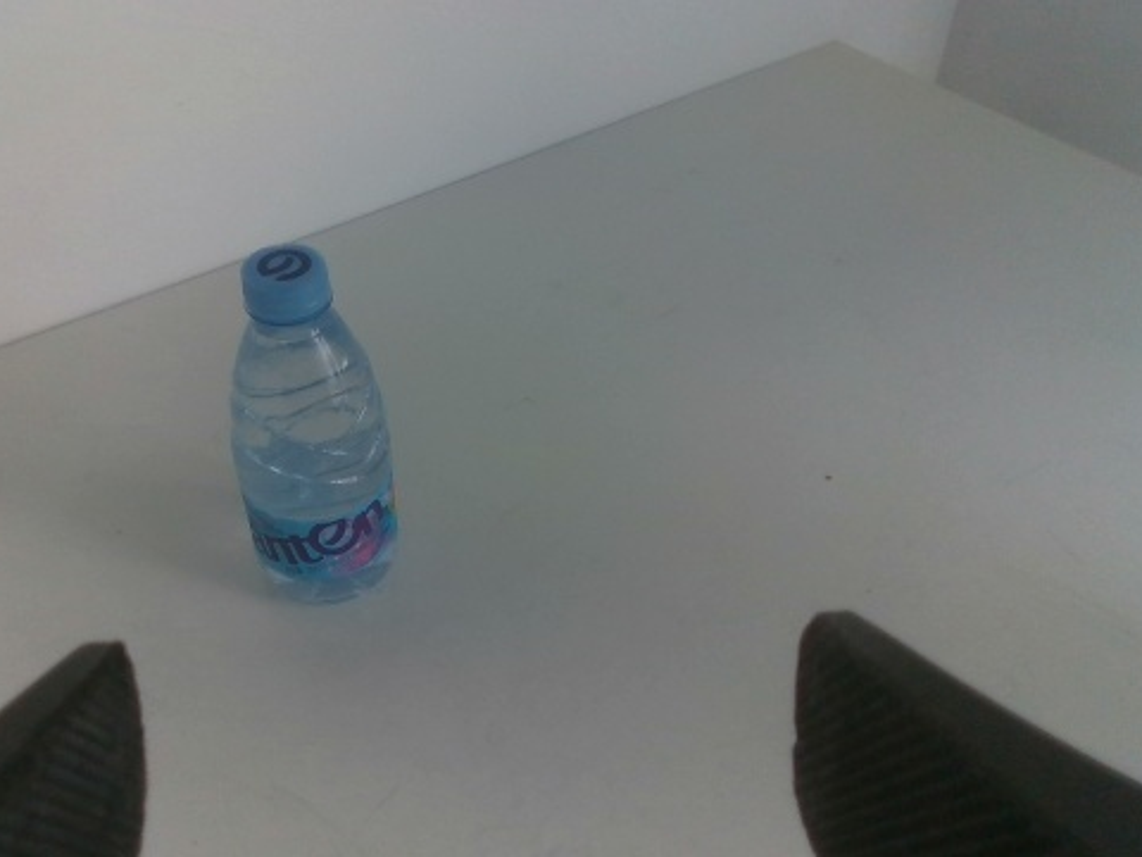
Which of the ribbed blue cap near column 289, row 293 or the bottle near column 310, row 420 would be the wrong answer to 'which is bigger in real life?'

The ribbed blue cap

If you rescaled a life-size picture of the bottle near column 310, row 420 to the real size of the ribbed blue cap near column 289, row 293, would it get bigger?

No

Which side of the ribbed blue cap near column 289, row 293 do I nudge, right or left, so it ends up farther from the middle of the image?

Right

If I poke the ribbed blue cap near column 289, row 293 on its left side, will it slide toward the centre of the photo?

Yes

